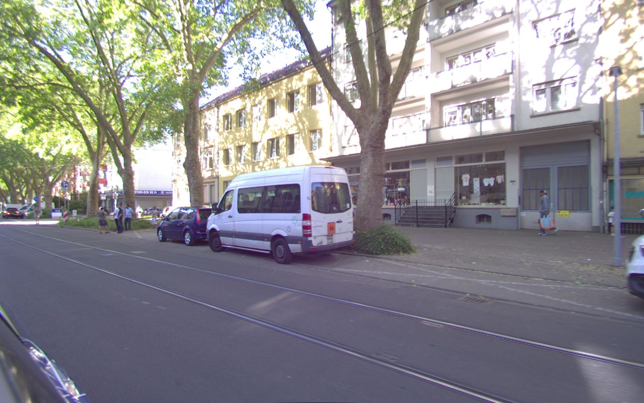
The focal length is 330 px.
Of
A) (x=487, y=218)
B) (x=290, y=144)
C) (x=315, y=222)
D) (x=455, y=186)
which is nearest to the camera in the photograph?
(x=315, y=222)

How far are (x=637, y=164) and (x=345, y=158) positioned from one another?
14299 mm

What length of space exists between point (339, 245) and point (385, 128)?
3.94 meters

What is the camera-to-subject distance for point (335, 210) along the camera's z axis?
8.88m

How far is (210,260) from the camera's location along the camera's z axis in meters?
10.4

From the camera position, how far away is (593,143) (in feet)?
48.7

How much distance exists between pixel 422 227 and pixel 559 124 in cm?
802

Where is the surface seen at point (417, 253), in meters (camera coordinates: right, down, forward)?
(3.06, 1.56, 10.22)

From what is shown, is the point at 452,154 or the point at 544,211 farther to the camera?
the point at 452,154

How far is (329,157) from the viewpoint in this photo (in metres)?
25.8

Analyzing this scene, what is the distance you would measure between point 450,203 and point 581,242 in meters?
7.44

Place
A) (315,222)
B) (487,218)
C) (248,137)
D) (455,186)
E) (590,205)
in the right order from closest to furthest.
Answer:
(315,222)
(590,205)
(487,218)
(455,186)
(248,137)

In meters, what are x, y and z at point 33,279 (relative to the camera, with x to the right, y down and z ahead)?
(-6.16, 1.68, 7.27)

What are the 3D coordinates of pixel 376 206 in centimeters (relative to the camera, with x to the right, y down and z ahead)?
(188, 20, 1058)

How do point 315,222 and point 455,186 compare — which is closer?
point 315,222

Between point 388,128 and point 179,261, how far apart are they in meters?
7.53

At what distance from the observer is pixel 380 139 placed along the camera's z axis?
34.5ft

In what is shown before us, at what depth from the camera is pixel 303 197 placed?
846cm

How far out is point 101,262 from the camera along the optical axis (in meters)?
9.69

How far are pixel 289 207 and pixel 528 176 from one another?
14025 millimetres

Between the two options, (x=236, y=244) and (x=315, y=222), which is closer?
(x=315, y=222)

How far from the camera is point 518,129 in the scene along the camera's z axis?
669 inches

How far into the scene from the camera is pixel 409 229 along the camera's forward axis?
19357 millimetres
